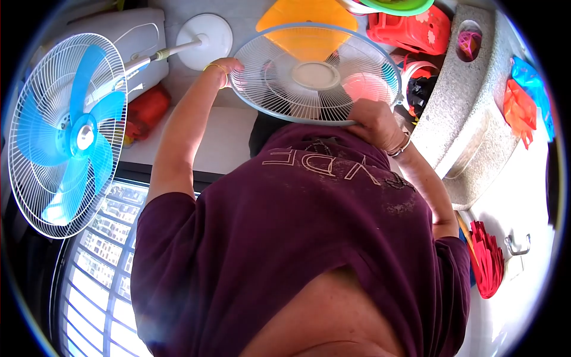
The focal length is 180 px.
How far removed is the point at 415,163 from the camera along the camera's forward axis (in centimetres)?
27.6

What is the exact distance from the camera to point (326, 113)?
1.225 feet

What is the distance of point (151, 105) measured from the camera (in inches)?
33.20

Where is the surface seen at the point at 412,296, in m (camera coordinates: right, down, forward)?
(0.117, 0.099, 0.105)

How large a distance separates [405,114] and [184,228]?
1.105 m

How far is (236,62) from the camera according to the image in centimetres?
36.2

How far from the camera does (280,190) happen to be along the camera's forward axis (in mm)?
165

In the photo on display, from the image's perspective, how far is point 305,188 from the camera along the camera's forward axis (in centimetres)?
16.6

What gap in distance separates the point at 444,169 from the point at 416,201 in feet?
1.571

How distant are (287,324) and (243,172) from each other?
15.1 cm

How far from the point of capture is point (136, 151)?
2.596ft

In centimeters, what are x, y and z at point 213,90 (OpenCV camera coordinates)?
(-13.4, -19.2, 32.8)

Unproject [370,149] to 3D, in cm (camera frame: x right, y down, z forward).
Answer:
(16.1, -6.0, 28.8)

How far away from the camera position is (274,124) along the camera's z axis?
0.490 metres

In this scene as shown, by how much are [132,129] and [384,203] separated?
3.391ft

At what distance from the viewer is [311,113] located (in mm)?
371
